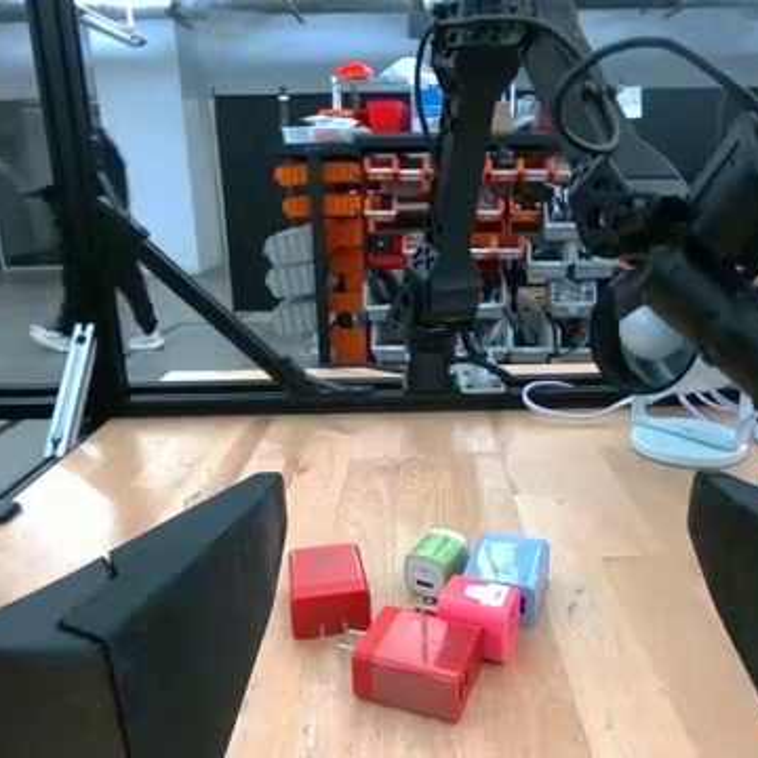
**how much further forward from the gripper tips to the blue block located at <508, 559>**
roughly 0.248 meters

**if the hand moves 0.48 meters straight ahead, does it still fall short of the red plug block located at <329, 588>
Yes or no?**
no

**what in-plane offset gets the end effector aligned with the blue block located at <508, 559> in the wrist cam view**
right by 0.042 meters / down by 0.188 meters

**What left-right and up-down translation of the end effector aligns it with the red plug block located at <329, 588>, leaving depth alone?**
left by 0.062 meters / down by 0.188 meters

